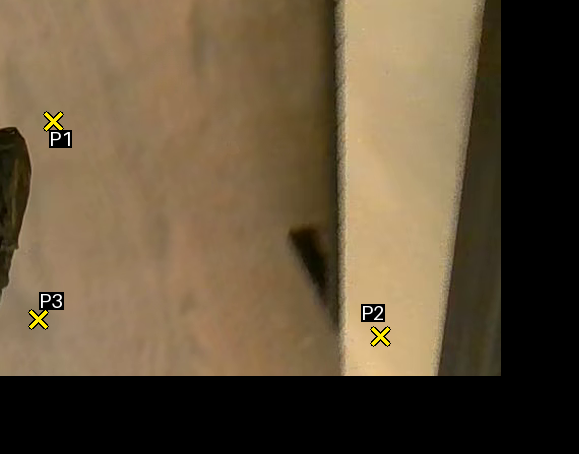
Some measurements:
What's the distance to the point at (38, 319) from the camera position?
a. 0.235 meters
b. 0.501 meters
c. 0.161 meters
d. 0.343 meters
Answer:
b.
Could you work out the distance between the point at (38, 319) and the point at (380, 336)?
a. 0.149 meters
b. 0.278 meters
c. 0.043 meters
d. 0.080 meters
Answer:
b.
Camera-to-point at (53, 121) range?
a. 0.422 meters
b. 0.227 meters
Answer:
a.
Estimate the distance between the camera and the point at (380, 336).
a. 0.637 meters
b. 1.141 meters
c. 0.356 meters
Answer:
c.
